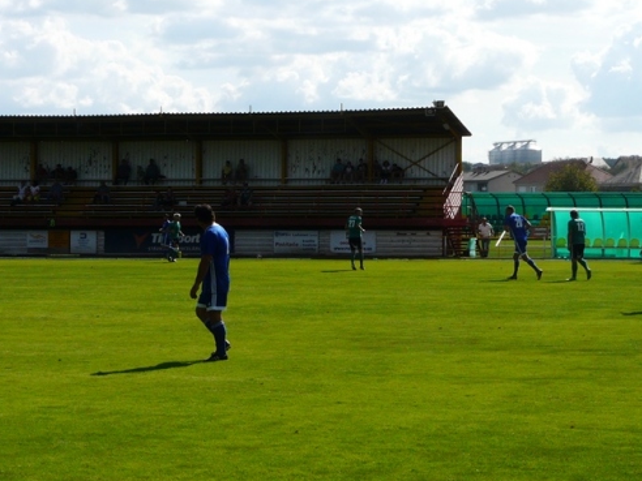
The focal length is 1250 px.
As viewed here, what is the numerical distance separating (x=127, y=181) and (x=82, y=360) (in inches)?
2116

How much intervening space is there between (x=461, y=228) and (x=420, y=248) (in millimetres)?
2795

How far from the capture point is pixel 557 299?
27.7 m

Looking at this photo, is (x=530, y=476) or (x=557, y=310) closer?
(x=530, y=476)

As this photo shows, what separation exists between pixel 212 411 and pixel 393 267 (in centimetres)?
3343

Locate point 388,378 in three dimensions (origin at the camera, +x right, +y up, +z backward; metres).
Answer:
(0.79, -1.62, -14.68)

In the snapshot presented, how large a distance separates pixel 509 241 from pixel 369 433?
58.9 metres

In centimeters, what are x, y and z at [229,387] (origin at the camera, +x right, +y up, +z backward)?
(-102, -164, -1402)

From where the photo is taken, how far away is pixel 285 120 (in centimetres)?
6721

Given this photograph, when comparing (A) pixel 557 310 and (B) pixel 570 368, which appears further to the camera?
(A) pixel 557 310

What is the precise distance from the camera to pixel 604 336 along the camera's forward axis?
1926cm

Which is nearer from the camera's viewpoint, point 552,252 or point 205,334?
point 205,334

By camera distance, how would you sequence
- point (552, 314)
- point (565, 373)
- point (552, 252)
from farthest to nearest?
point (552, 252) > point (552, 314) > point (565, 373)

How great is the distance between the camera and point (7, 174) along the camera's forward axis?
237ft

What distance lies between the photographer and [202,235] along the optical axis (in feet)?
55.5

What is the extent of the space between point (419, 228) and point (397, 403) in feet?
153

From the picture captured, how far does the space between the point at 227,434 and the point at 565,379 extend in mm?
4929

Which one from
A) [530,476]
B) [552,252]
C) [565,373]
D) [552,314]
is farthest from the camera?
[552,252]

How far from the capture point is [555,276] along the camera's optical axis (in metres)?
37.9

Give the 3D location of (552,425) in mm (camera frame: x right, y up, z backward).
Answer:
(2119, -1696, -11386)

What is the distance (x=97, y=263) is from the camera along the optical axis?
5034cm

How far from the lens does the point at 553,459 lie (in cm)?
990

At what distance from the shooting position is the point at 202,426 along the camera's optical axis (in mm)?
11533
